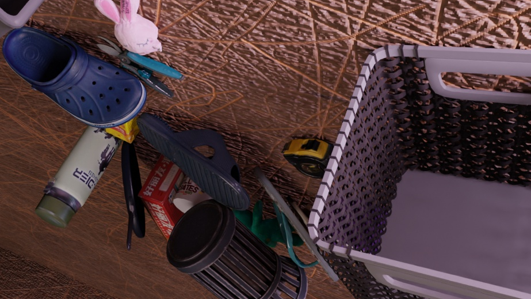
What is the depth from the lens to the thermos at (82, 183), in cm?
100.4
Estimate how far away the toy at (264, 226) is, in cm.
107.8
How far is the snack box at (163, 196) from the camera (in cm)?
110.9
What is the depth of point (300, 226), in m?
0.930
